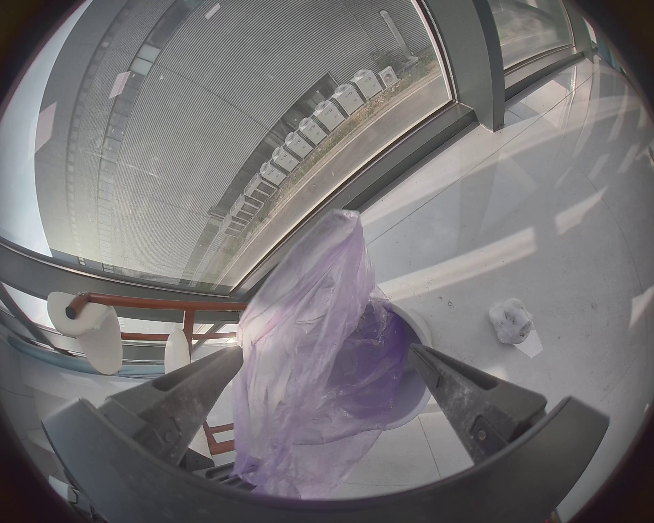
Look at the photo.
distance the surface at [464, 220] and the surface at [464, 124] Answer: 33.6 cm
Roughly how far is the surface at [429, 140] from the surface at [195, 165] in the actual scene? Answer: 66.4 cm
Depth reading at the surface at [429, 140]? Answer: 42.3 cm
